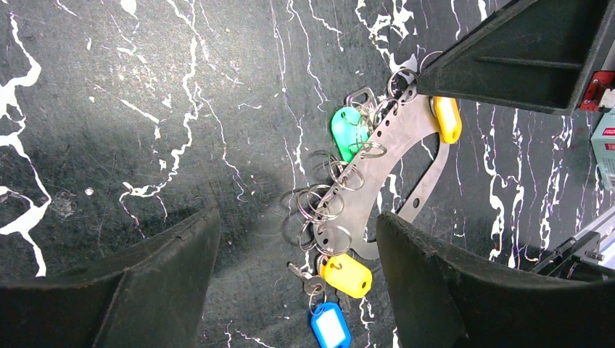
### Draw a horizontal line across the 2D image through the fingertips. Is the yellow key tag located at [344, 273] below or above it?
In the 2D image, the yellow key tag located at [344, 273] is below the fingertips.

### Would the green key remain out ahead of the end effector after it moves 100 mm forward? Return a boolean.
false

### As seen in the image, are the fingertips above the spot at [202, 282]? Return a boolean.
True.

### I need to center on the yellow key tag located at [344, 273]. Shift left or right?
The answer is right.

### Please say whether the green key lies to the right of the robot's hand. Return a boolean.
true

